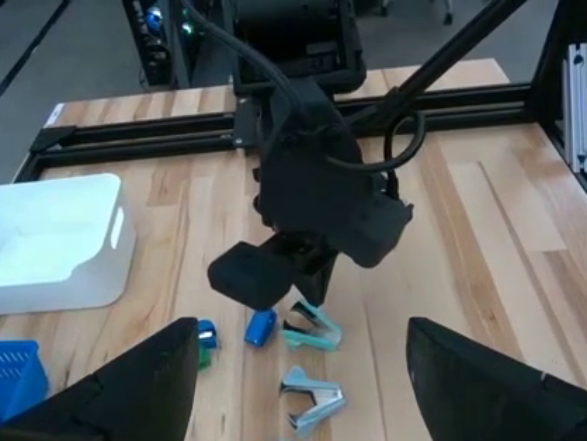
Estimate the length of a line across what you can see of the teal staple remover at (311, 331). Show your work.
Physical size ≈ 3.8 cm
Edges: (303, 345), (322, 313)
Size in pixels = √((322 - 303)² + (345 - 313)²) = 37 px
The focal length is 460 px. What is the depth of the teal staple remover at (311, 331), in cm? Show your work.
Depth = focal length · physical size / size in pixels = 460 · 3.8 / 37 = 47.2 cm
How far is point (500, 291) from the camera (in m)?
0.46
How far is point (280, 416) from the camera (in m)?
0.40
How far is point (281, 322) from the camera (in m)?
0.46
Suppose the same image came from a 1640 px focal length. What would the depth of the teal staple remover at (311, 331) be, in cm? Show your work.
Depth = focal length · physical size / size in pixels = 1640 · 3.8 / 37 = 168.4 cm
